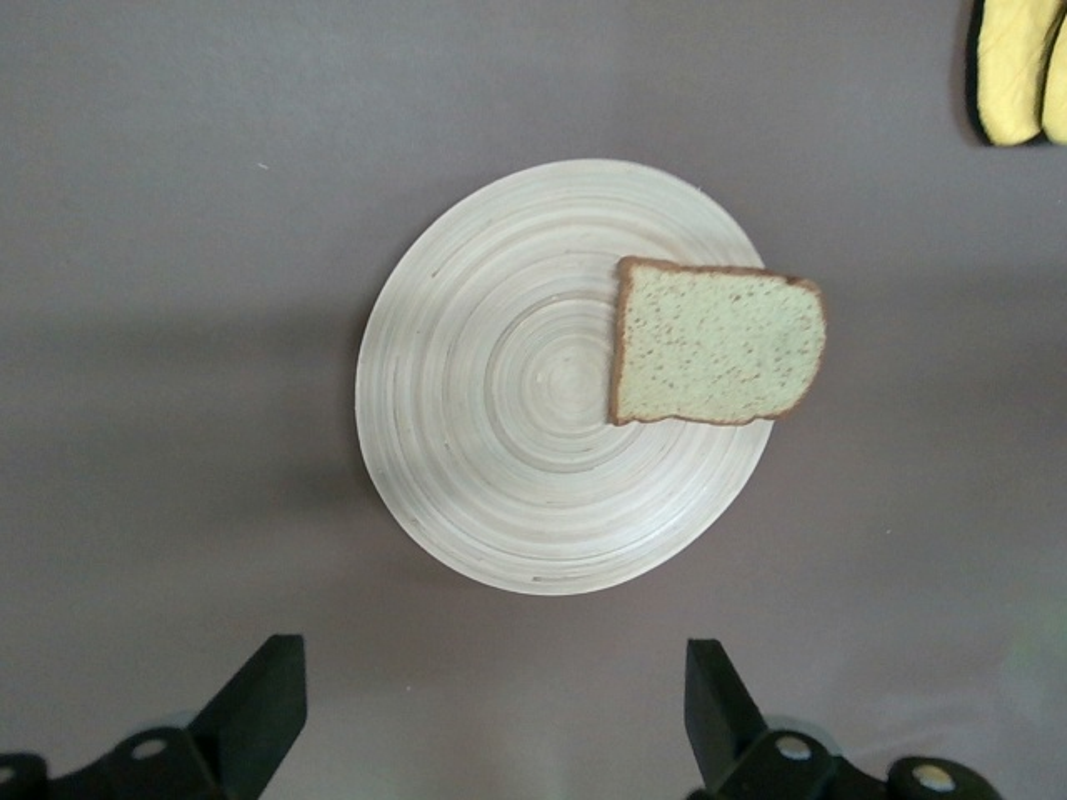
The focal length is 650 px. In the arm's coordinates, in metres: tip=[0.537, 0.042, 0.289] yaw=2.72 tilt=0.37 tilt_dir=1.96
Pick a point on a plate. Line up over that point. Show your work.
Plate: at (497, 459)
Spot straight below the gripper: (405, 374)
Offset right in the image ≈ 0.059 m
Offset up in the image ≈ -0.070 m
Image right, in the arm's axes = (cos(yaw), sin(yaw)) = (cos(2.72), sin(2.72)) = (-0.912, 0.409)
Image up, in the arm's axes = (-sin(yaw), cos(yaw)) = (-0.409, -0.912)
Move = offset right · image right + offset up · image up = 0.059 · (-0.912, 0.409) + (-0.070) · (-0.409, -0.912) = (-0.025, 0.088) m
New position = tip + move = (0.537, 0.042) + (-0.025, 0.088) = (0.512, 0.130) m
Distance to move = √((-0.025)² + 0.088²) = 0.091 m
Already lined up (within 0.02 m)? 0.091 ≥ 0.02, so no
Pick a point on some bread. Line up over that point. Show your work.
Bread: at (721, 345)
Spot straight below the gripper: (405, 374)
Offset right in the image ≈ 0.208 m
Offset up in the image ≈ 0.005 m
Image right, in the arm's axes = (cos(yaw), sin(yaw)) = (cos(2.72), sin(2.72)) = (-0.912, 0.409)
Image up, in the arm's axes = (-sin(yaw), cos(yaw)) = (-0.409, -0.912)
Move = offset right · image right + offset up · image up = 0.208 · (-0.912, 0.409) + 0.005 · (-0.409, -0.912) = (-0.192, 0.081) m
New position = tip + move = (0.537, 0.042) + (-0.192, 0.081) = (0.345, 0.123) m
Distance to move = √((-0.192)² + 0.081²) = 0.208 m
Already lined up (within 0.02 m)? 0.208 ≥ 0.02, so no
